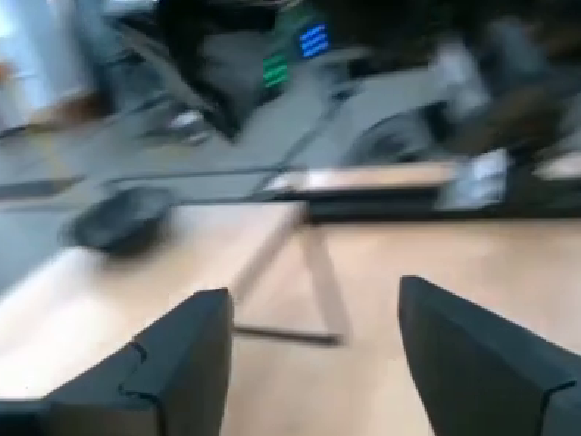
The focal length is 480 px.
Q1. I want to know how far the surface at column 550, row 351 is from the camera. Round it. Don't use digits.
A1. Seven centimetres

Q2. The surface at column 458, row 424 nearer to the lens than the surface at column 86, row 9?
A2. Yes

Q3. is the surface at column 41, row 97 more distant from the lens than the surface at column 200, row 320
A3. Yes

Q4. How much distance separates the camera from the surface at column 38, row 84? Round it. Don't use digits.
A4. Four hundred ninety-nine centimetres

Q5. What depth would a depth sensor at the camera report for the surface at column 386, row 293? Round it. Don't use digits.
A5. Forty-nine centimetres

Q6. The surface at column 200, row 320 to the surface at column 86, row 9, how far? Round it. Don't use digits.
A6. Five hundred forty-eight centimetres

Q7. Can you estimate how far the surface at column 386, row 293 is from the surface at column 41, row 97? Round it. Don't use digits.
A7. Five hundred fifty-three centimetres

